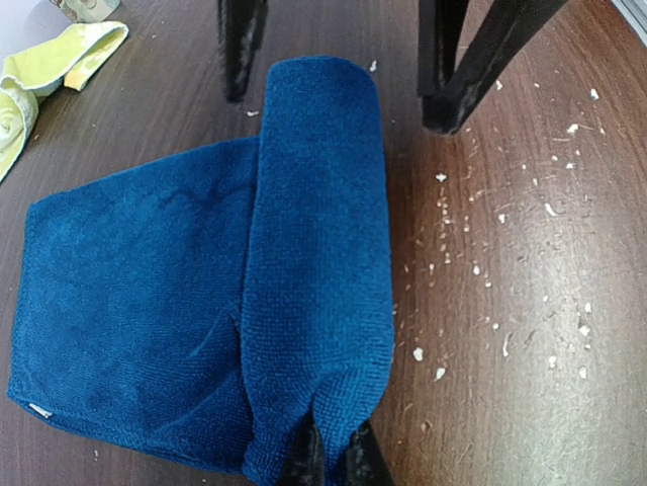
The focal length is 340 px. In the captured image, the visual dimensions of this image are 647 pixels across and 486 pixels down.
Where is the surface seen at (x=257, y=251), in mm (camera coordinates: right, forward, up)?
(-21, 93, 1)

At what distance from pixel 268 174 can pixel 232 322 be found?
0.05 metres

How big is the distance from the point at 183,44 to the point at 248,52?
0.734 feet

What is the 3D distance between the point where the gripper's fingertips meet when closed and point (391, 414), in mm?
22

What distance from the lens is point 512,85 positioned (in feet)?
0.45

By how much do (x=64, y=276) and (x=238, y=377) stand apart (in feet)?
0.43

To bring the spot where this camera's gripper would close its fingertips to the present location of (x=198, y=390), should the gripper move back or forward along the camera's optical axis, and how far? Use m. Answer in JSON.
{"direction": "forward", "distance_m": 0.018}

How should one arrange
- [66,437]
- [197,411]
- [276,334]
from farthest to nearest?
[66,437]
[197,411]
[276,334]

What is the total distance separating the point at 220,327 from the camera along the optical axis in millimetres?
117

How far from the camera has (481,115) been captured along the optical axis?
0.13 meters

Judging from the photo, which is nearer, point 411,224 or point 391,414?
point 391,414

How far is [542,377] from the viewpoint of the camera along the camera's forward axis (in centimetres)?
9.6

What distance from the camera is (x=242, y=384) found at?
0.350 feet

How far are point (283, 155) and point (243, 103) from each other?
99 millimetres

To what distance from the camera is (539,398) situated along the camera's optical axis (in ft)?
0.31

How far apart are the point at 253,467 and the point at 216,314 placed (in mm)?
56

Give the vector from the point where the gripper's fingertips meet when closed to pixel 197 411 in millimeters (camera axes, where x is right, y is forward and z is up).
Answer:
(-50, 14, -4)

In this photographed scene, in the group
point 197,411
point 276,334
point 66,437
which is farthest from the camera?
point 66,437

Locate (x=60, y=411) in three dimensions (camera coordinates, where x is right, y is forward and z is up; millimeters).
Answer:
(-136, 119, -78)

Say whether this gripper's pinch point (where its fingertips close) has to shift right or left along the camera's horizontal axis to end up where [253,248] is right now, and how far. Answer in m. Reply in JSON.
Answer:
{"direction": "left", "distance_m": 0.024}

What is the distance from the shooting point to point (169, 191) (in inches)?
5.91

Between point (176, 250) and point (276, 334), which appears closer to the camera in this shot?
point (276, 334)

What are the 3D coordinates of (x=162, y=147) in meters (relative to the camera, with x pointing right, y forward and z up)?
(-0.100, 0.178, 0.063)

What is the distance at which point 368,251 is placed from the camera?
93 millimetres

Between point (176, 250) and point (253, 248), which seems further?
point (176, 250)

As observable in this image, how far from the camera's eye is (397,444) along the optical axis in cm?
10.1
